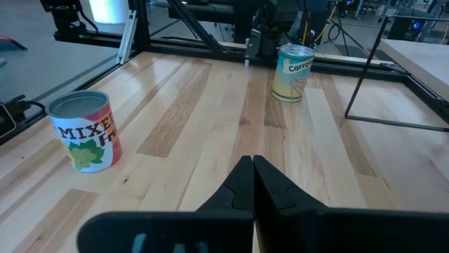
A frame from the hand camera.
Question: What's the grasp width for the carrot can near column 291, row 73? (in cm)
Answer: Looks like 6.3 cm.

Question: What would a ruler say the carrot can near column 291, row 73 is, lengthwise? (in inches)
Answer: close to 4.4 in

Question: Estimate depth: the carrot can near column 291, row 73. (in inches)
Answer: I'd say 17.1 in.

